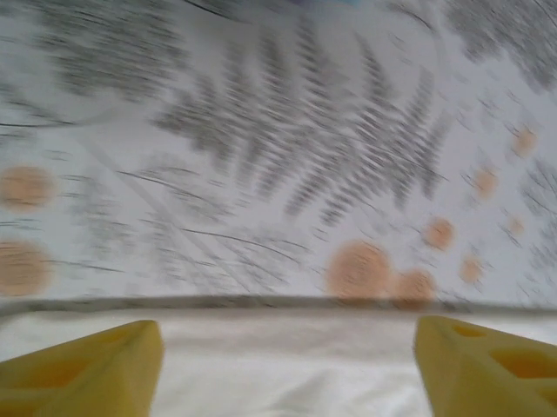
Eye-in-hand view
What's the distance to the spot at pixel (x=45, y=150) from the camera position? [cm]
14.9cm.

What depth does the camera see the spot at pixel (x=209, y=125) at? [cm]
16.3cm.

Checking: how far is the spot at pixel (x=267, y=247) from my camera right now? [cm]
18.3cm.

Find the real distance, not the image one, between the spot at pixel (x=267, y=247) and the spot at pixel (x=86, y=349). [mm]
116mm.

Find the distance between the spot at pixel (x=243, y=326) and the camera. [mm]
189mm.

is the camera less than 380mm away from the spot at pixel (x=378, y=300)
Yep.

